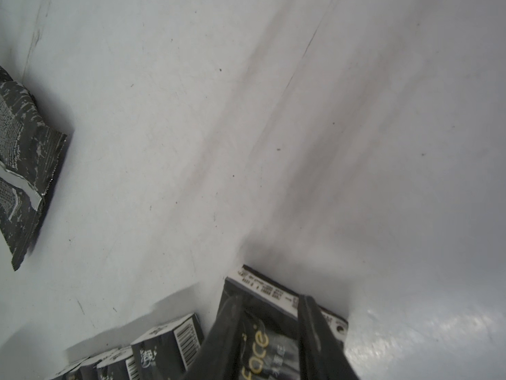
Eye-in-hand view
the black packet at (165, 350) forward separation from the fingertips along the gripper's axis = 18 millimetres
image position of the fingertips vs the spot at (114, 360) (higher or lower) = higher
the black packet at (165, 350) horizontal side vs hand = left
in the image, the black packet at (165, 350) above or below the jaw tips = below
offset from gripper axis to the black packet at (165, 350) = left by 64 millimetres, down by 60 millimetres
